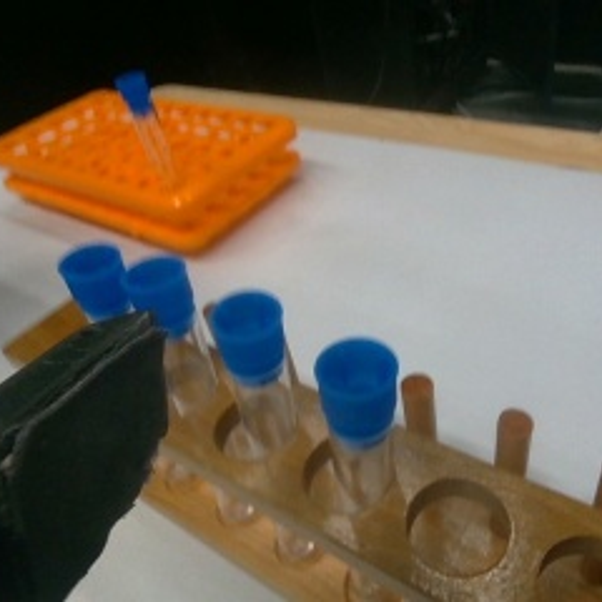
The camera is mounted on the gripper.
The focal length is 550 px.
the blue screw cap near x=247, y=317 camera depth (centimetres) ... 12.7
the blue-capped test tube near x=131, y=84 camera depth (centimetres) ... 29.4
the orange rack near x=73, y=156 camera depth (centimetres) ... 40.3
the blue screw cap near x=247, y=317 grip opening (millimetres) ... 15
